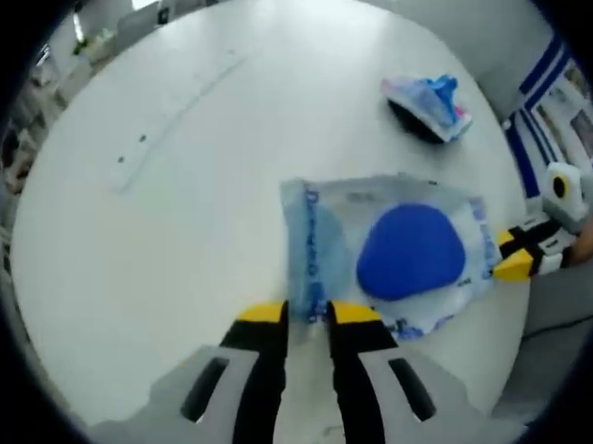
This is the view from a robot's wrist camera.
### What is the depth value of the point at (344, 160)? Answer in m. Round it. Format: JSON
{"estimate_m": 0.16}

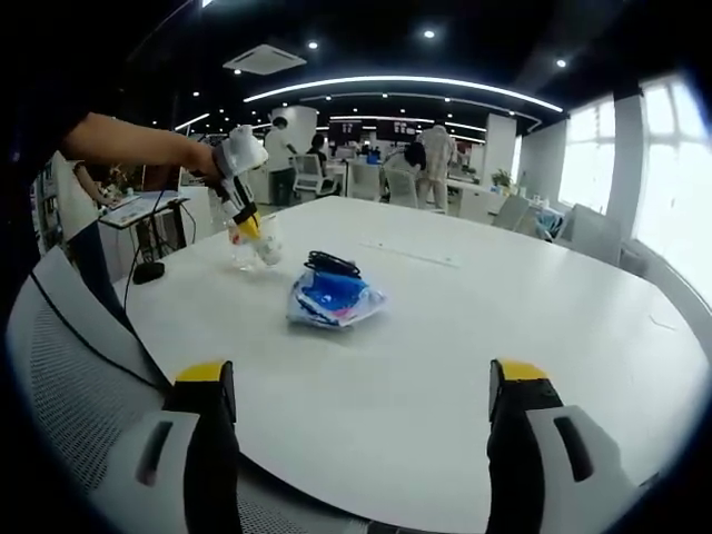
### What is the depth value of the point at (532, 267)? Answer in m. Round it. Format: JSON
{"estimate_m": 0.60}

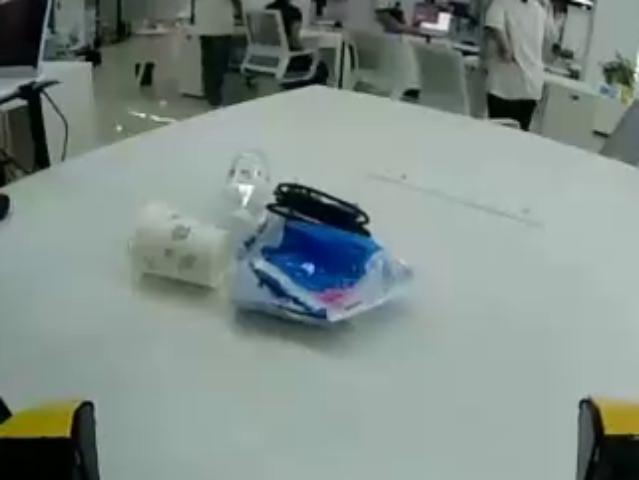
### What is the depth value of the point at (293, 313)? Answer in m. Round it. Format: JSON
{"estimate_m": 0.34}

